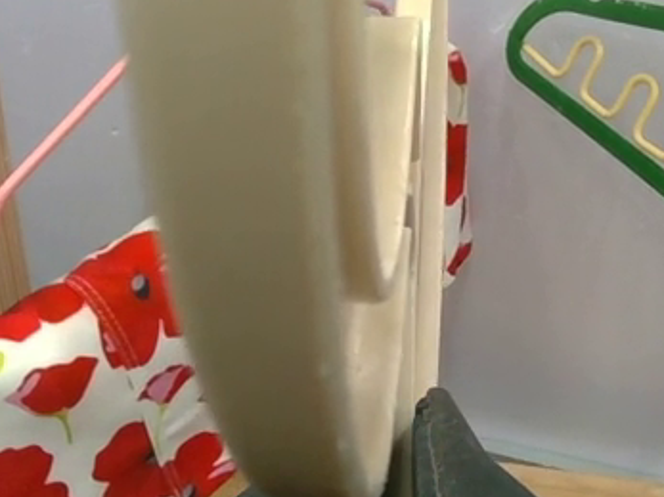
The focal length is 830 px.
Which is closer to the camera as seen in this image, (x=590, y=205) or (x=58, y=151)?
(x=590, y=205)

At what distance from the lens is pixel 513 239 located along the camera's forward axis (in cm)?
65.3

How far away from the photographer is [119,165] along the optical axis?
0.711 meters

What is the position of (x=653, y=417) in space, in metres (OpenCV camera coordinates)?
(0.290, 0.152, 0.714)

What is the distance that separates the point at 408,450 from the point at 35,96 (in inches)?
25.66

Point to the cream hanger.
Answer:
[257,178]

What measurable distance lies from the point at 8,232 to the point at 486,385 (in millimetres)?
442

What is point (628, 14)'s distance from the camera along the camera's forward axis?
1.467 ft

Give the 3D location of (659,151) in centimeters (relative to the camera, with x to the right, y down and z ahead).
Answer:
(17.9, -5.3, 44.2)

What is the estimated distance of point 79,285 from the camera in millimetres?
353

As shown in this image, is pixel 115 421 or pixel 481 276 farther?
pixel 481 276

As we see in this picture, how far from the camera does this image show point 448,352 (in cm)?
73.1

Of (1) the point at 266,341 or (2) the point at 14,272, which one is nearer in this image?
(1) the point at 266,341

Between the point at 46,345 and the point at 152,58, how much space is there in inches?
12.12

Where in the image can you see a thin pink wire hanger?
(39, 159)

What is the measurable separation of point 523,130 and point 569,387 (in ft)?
0.823

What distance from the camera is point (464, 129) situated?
59.5cm

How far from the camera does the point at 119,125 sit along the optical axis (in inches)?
27.14

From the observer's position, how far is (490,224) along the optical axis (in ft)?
2.135
